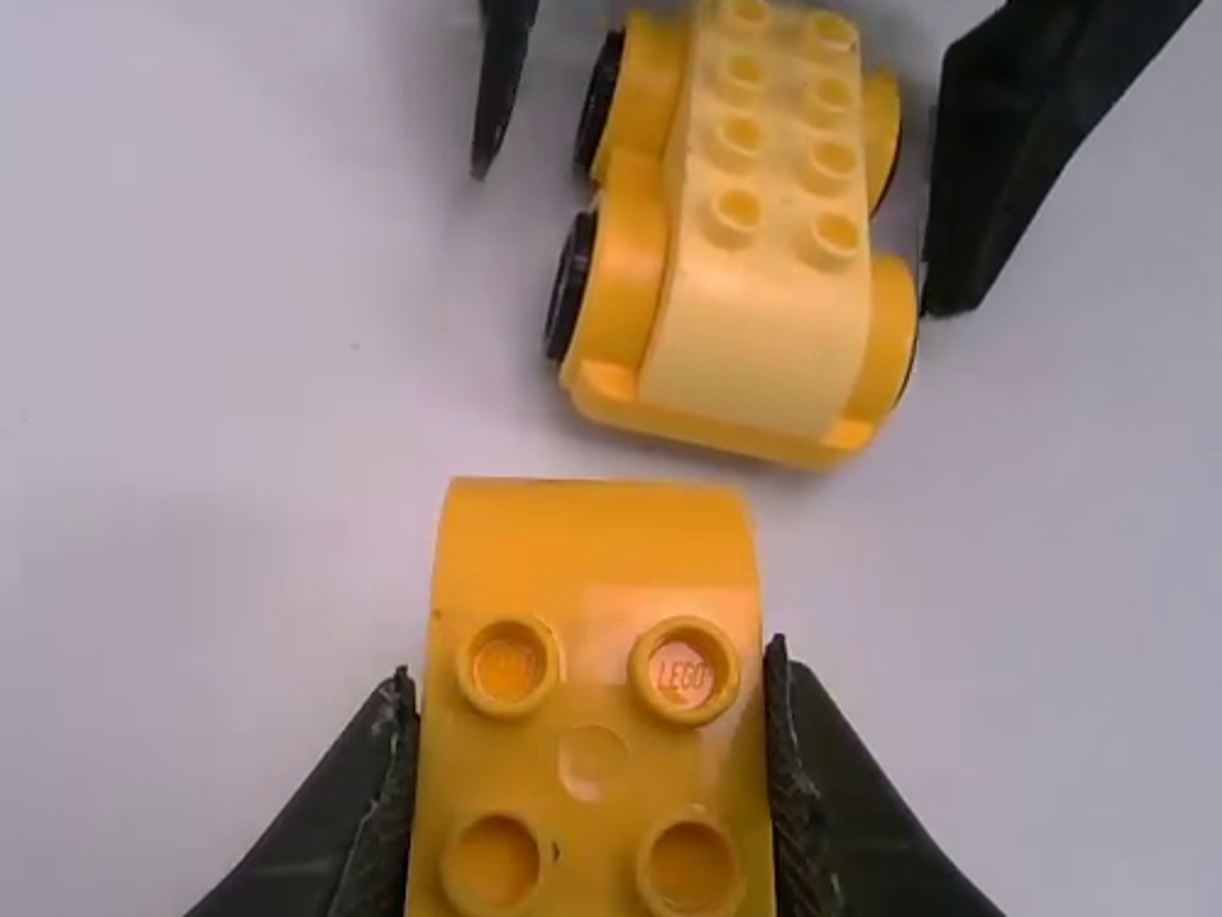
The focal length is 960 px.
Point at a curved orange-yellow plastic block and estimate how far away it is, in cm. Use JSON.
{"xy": [590, 813], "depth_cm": 8.4}
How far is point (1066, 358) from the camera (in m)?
0.205
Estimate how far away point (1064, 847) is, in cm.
15.3
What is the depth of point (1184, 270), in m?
0.226
